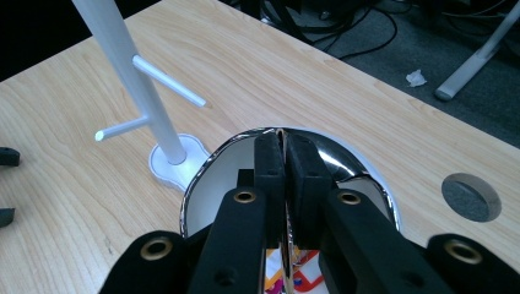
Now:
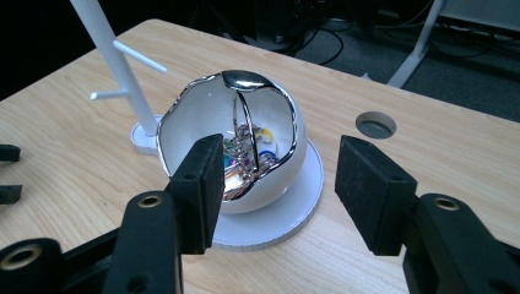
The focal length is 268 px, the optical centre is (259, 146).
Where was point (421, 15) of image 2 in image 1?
[497, 6]
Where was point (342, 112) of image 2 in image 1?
[424, 166]
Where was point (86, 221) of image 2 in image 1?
[84, 271]
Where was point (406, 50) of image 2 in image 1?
[471, 46]
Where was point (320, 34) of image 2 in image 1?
[372, 15]
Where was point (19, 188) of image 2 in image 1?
[11, 211]
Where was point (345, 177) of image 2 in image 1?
on the gripper
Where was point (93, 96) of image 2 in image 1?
[100, 136]
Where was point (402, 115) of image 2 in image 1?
[511, 188]
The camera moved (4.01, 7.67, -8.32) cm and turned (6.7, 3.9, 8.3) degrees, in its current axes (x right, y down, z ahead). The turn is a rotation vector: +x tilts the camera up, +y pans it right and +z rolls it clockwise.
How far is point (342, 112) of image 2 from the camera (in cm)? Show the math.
In image 1: (424, 166)
Lens distortion: small
Without the rotation = (424, 166) rotated by (-6.7, -3.9, -8.3) degrees = (405, 174)
Disparity in x = 405 - 342 = 63 px
Pixels from centre = 405 - 259 = 146 px
Depth = (focal length * move right - pixels from centre * move ahead) / disparity = (268 * 4.01 - 146 * (-8.32)) / 63 = (1074.68 - (-1214.72)) / 63 = 2289.4 / 63 = 36.3 cm
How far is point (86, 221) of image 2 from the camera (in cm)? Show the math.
In image 1: (84, 271)
Lens distortion: small
Without the rotation = (84, 271) rotated by (-6.7, -3.9, -8.3) degrees = (68, 348)
Disparity in y = 348 - 221 = 127 px
Pixels from centre = 348 - 146 = 202 px
Depth = (focal length * move down - pixels from centre * move ahead) / disparity = (268 * 7.67 - 202 * (-8.32)) / 127 = (2055.56 - (-1680.64)) / 127 = 3736.2 / 127 = 29.4 cm
